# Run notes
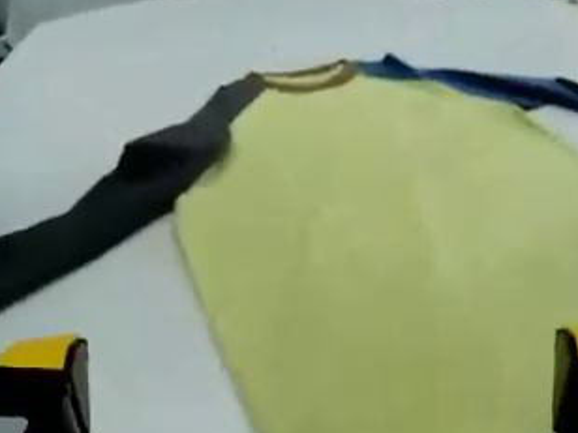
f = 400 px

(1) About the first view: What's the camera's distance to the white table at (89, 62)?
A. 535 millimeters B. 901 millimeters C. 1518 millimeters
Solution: A.
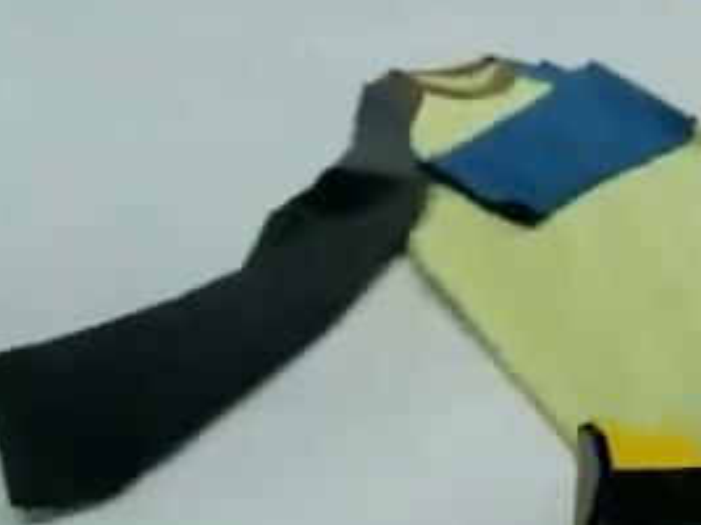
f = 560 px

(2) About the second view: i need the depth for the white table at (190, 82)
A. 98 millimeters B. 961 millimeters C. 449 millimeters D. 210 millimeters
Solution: C.
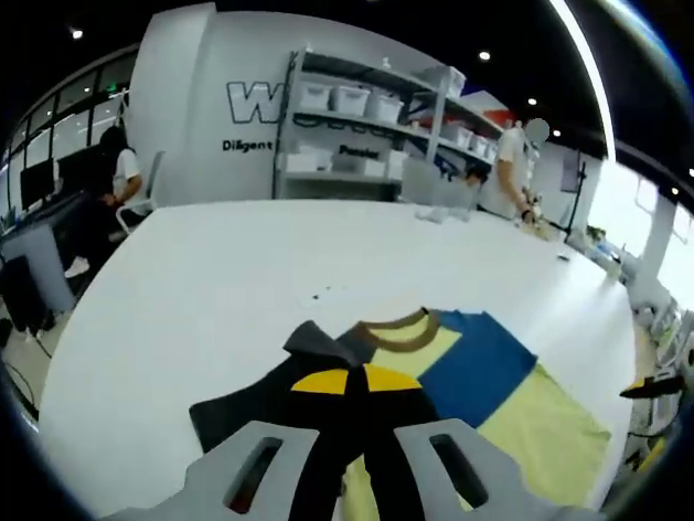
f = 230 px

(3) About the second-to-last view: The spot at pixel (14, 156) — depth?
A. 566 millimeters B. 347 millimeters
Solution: B.
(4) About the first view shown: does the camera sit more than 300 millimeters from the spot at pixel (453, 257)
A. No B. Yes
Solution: A.
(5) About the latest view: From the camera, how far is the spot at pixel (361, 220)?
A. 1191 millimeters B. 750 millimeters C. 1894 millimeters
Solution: B.
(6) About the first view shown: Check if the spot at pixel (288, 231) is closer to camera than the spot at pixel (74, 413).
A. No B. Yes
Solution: A.
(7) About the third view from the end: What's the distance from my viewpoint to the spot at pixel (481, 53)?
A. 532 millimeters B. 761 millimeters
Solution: A.
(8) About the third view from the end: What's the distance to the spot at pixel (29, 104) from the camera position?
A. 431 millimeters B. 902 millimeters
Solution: A.
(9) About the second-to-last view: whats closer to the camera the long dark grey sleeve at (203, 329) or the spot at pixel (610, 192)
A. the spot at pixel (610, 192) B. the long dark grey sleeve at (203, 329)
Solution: B.
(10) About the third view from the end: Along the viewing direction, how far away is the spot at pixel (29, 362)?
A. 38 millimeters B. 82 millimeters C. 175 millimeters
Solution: B.
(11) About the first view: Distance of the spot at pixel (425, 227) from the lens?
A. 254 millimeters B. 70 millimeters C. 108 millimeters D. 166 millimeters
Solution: A.
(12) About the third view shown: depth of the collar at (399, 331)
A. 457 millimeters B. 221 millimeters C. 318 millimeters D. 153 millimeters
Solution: C.
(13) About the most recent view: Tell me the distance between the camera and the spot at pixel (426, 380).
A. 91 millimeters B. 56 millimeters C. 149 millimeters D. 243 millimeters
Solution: D.
